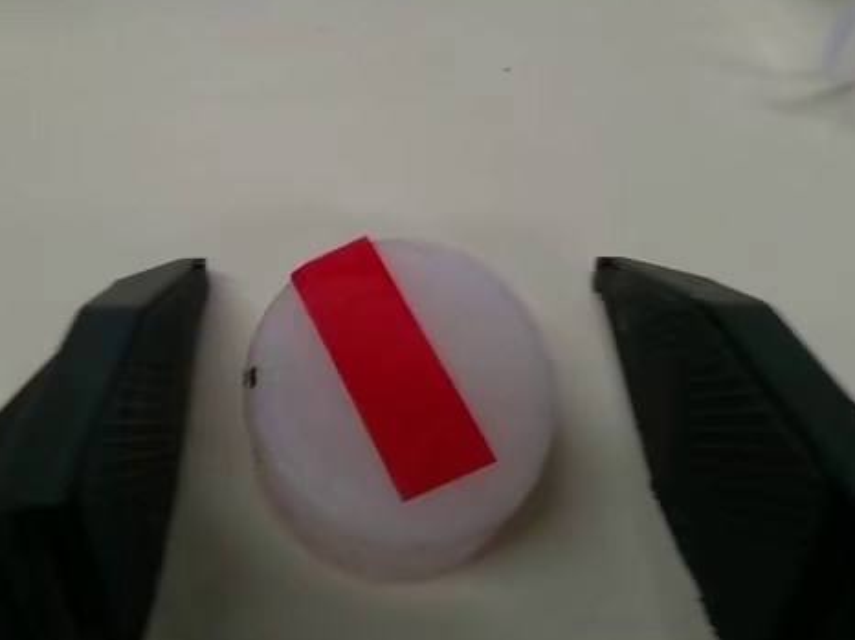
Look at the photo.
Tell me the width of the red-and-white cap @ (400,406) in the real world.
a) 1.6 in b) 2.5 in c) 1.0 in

a

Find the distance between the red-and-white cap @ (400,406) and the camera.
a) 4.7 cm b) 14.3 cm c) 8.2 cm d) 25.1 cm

c

